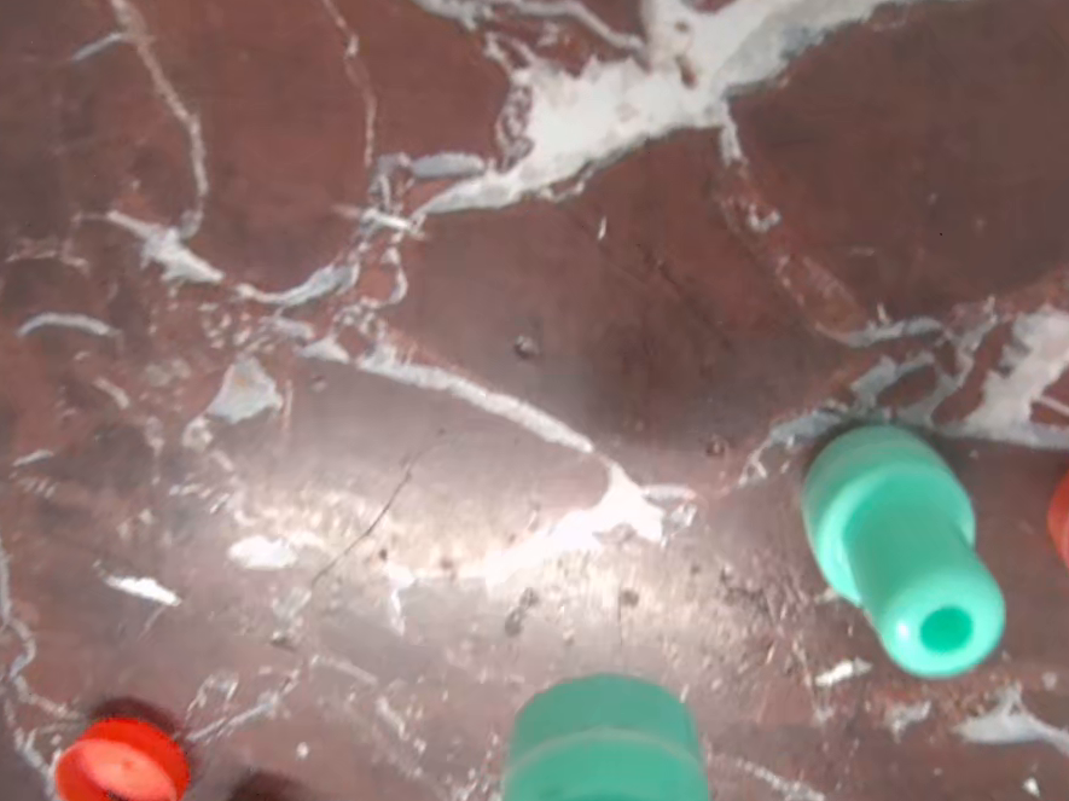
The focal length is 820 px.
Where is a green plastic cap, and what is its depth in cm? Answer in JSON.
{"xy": [890, 514], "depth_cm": 12.7}
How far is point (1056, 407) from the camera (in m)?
0.143
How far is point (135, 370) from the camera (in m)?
0.148
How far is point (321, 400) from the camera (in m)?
0.149
